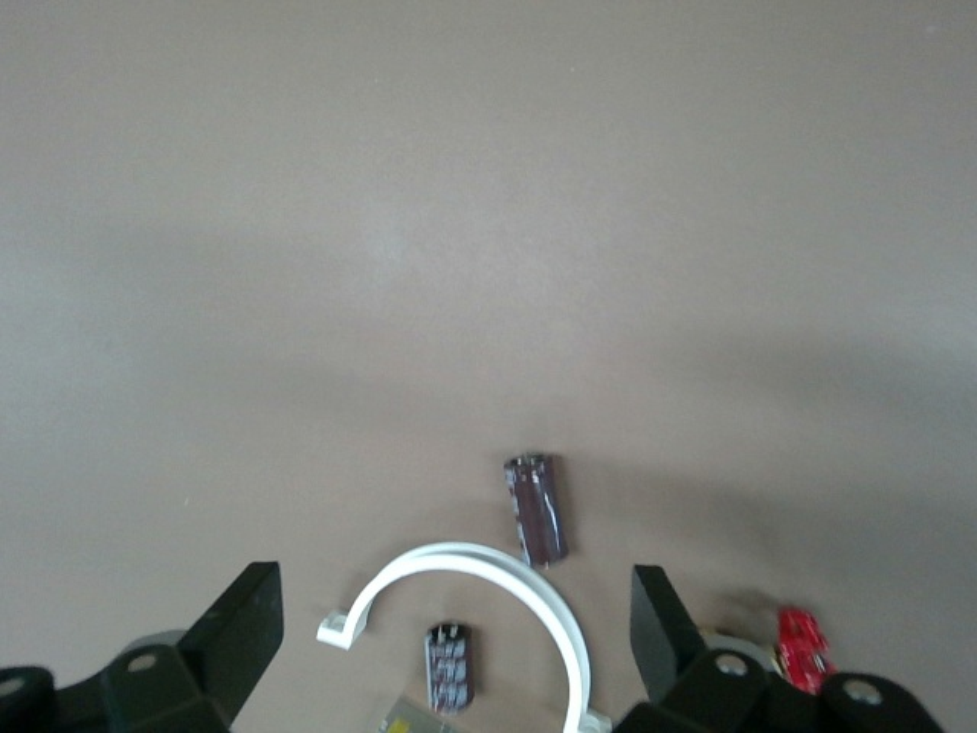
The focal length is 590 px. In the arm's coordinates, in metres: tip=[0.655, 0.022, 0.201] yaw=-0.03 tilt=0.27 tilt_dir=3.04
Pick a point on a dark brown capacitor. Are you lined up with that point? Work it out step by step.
Dark brown capacitor: at (530, 477)
Going straight down, the gripper lands at: (565, 451)
Error right in the image ≈ -0.018 m
Error up in the image ≈ -0.012 m
Image right, in the arm's axes = (cos(yaw), sin(yaw)) = (cos(-0.03), sin(-0.03)) = (1.000, -0.030)
Image up, in the arm's axes = (-sin(yaw), cos(yaw)) = (0.030, 1.000)
Move = error right × image right + error up × image up = -0.018 × (1.000, -0.030) + (-0.012) × (0.030, 1.000) = (-0.018, -0.011) m
Goal = tip + move = (0.655, 0.022) + (-0.018, -0.011) = (0.637, 0.011) m
Length of the move = √((-0.018)² + (-0.011)²) = 0.021 m
Lined up (within 0.02 m)? 0.021 ≥ 0.02, so no
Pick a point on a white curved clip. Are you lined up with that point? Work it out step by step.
White curved clip: at (480, 561)
Going straight down, the gripper lands at: (565, 451)
Error right in the image ≈ -0.050 m
Error up in the image ≈ -0.066 m
Image right, in the arm's axes = (cos(yaw), sin(yaw)) = (cos(-0.03), sin(-0.03)) = (1.000, -0.030)
Image up, in the arm's axes = (-sin(yaw), cos(yaw)) = (0.030, 1.000)
Move = error right × image right + error up × image up = -0.050 × (1.000, -0.030) + (-0.066) × (0.030, 1.000) = (-0.052, -0.065) m
Goal = tip + move = (0.655, 0.022) + (-0.052, -0.065) = (0.603, -0.043) m
Length of the move = √((-0.052)² + (-0.065)²) = 0.083 m
Lined up (within 0.02 m)? 0.083 ≥ 0.02, so no
